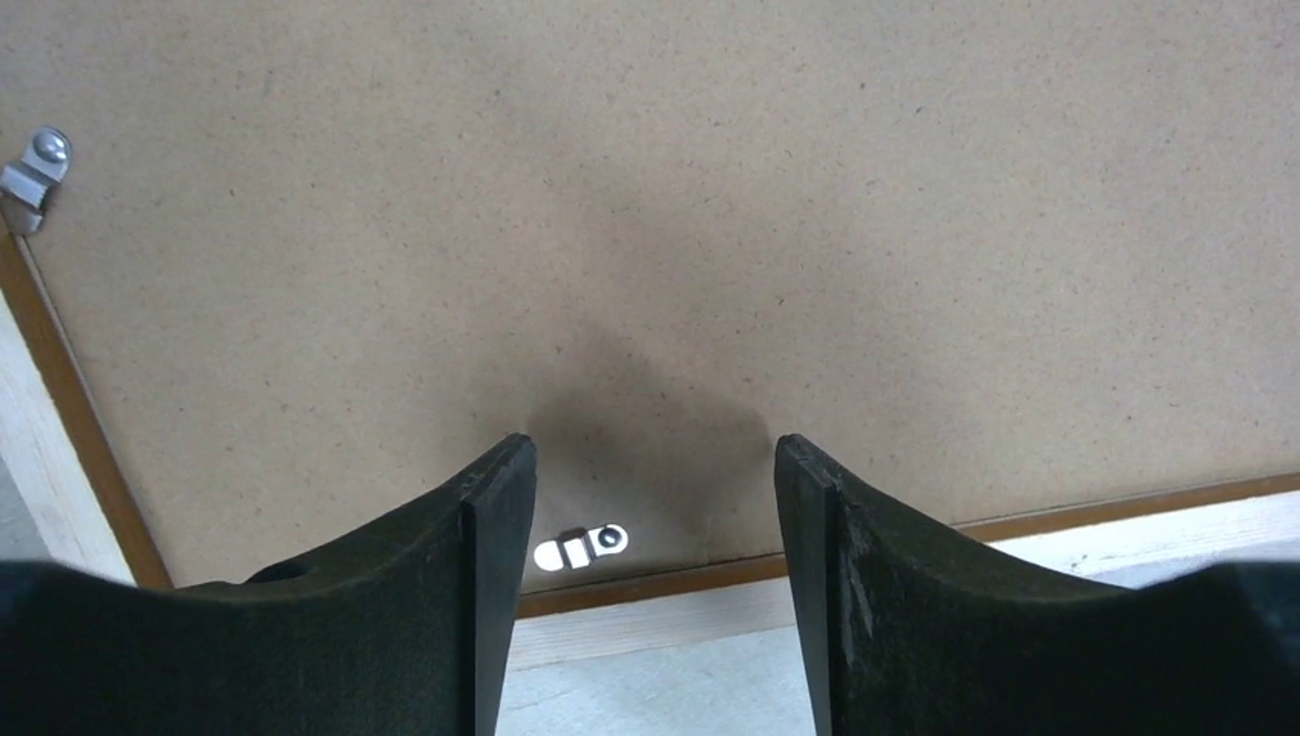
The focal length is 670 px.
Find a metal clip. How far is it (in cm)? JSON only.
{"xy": [34, 175], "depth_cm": 13.9}
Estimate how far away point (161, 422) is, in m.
0.16
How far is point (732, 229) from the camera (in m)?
0.15
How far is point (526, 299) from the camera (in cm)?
15.4
